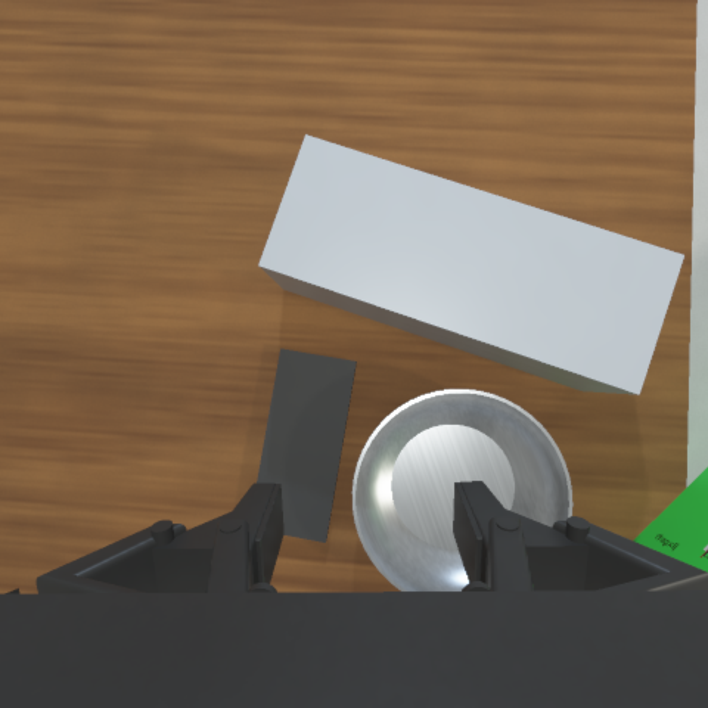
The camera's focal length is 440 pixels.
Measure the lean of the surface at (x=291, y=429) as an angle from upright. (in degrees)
90 deg
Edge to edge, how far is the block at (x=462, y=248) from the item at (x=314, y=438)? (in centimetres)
1.9 centimetres
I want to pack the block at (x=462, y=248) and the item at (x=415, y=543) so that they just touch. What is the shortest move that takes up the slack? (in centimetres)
1.5 centimetres
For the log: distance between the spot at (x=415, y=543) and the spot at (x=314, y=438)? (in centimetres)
6.0 centimetres
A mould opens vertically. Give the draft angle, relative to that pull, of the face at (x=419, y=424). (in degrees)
59 deg
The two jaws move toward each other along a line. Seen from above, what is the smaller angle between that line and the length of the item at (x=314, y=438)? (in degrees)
80 deg
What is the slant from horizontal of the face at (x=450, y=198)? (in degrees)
0 deg
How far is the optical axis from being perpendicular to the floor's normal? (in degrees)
86 deg
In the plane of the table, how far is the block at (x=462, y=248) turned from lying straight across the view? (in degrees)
19 deg
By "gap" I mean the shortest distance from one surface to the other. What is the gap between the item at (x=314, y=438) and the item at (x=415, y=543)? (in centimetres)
1.2 centimetres
